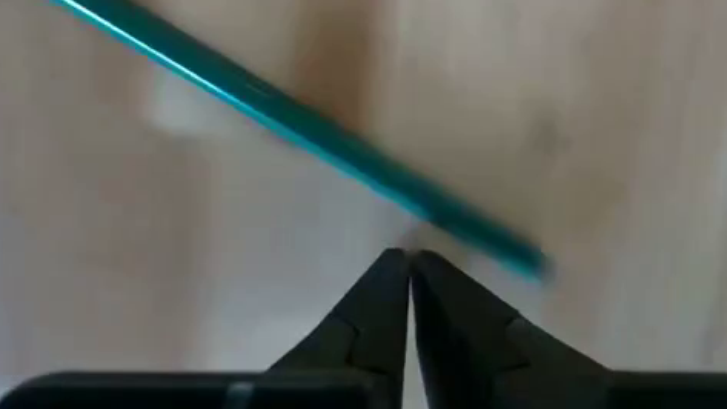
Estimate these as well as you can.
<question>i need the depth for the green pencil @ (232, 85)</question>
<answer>From where the picture was taken, the green pencil @ (232, 85) is about 9.4 cm away.</answer>
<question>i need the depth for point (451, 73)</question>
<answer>From where the picture was taken, point (451, 73) is about 10.0 cm away.</answer>
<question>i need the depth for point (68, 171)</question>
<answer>From where the picture was taken, point (68, 171) is about 9.6 cm away.</answer>
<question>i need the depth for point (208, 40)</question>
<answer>From where the picture was taken, point (208, 40) is about 9.3 cm away.</answer>
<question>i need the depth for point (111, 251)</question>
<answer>From where the picture was taken, point (111, 251) is about 10.0 cm away.</answer>
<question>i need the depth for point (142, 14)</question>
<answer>From where the picture was taken, point (142, 14) is about 9.1 cm away.</answer>
